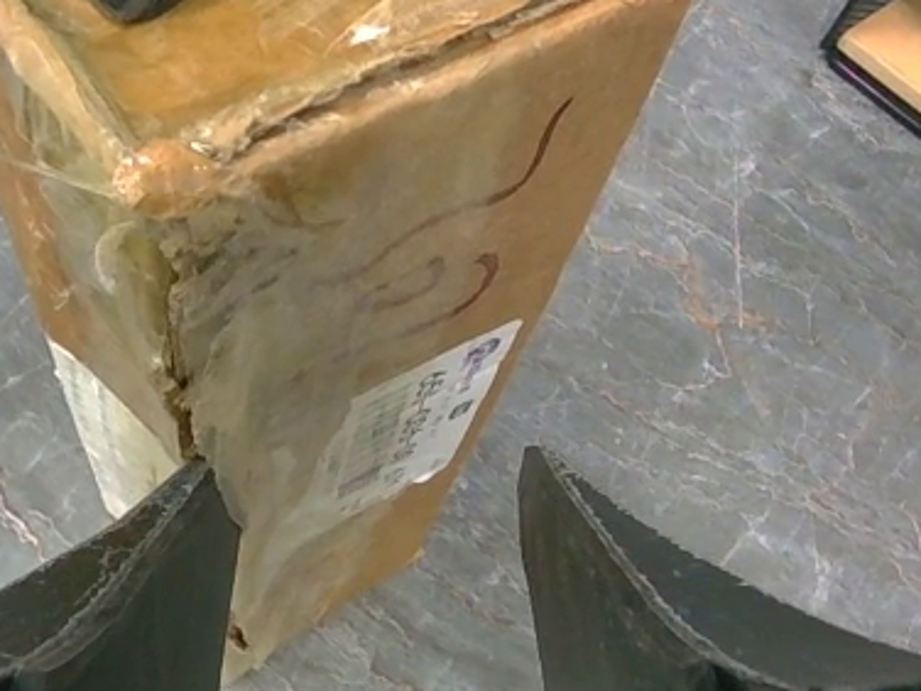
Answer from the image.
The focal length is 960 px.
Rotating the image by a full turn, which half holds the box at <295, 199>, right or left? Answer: Left
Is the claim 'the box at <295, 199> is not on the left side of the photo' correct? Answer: No
